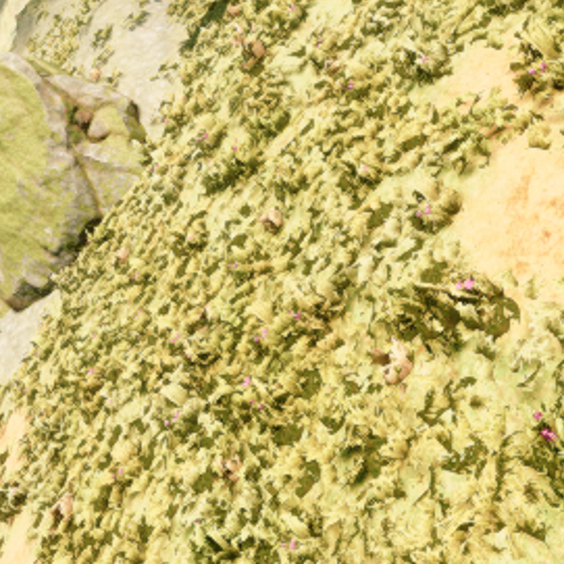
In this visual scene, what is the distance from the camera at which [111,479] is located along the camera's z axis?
9.65 meters

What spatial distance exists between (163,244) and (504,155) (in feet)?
22.4

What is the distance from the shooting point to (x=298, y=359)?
24.5 ft

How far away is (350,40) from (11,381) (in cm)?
1011

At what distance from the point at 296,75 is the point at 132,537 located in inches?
273

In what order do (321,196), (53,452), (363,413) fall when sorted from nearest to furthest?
(363,413)
(321,196)
(53,452)

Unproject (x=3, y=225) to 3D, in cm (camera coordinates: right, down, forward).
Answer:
(-633, -129, 1467)

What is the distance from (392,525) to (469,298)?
1.81 m

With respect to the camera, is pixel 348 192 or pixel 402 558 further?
pixel 348 192

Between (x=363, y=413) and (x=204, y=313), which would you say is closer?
(x=363, y=413)

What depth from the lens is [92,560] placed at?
9243mm

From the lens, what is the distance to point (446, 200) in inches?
256

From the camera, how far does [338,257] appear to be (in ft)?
25.3

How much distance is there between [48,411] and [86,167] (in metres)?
5.02

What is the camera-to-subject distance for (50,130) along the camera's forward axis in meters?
13.8

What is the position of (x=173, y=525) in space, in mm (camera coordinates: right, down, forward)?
(-1241, 2584, 8053)

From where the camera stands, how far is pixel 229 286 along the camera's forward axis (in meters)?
9.65

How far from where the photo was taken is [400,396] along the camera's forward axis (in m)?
5.96

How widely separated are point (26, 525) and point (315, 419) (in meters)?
6.87

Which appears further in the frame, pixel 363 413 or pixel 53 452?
pixel 53 452

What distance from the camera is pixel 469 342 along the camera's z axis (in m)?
5.72

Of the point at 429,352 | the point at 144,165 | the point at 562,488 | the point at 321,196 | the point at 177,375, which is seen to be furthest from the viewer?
the point at 144,165

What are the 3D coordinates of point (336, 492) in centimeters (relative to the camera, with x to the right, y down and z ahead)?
(42, 167, 615)
